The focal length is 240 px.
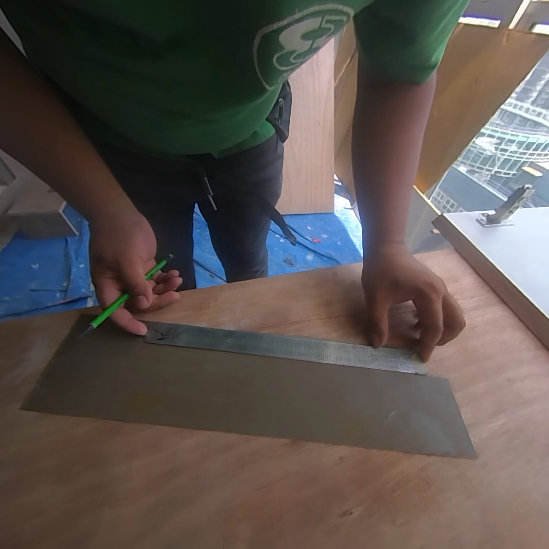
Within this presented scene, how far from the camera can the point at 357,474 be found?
216mm

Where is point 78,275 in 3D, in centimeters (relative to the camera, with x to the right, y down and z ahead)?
(-89.7, 0.5, 110.1)

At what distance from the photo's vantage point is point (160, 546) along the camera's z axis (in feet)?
0.60

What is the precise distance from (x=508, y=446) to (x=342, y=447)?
0.16 m

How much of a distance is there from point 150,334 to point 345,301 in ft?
0.84

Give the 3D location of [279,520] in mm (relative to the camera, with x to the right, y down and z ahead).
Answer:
(4, 199, 195)

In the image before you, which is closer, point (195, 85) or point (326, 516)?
point (326, 516)

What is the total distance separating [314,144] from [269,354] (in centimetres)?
145.9

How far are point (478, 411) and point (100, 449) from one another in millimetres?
375

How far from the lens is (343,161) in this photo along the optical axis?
1833mm

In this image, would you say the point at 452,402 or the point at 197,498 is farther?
the point at 452,402

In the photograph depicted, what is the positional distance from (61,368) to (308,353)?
277 millimetres

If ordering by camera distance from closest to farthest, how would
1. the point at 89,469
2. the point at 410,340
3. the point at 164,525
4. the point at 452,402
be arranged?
1. the point at 164,525
2. the point at 89,469
3. the point at 452,402
4. the point at 410,340

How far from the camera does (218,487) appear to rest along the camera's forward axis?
0.680ft

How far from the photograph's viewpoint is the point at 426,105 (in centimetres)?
30.2

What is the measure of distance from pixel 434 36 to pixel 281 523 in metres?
0.45

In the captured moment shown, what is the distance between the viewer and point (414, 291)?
0.26 m

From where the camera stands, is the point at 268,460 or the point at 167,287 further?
the point at 167,287

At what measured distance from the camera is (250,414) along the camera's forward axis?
0.794 feet

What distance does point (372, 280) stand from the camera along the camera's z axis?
0.982ft

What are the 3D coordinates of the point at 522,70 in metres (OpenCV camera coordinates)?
(0.858, -0.708, 0.835)

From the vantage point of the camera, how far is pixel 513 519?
199 mm

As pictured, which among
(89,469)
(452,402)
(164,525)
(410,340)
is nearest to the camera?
(164,525)
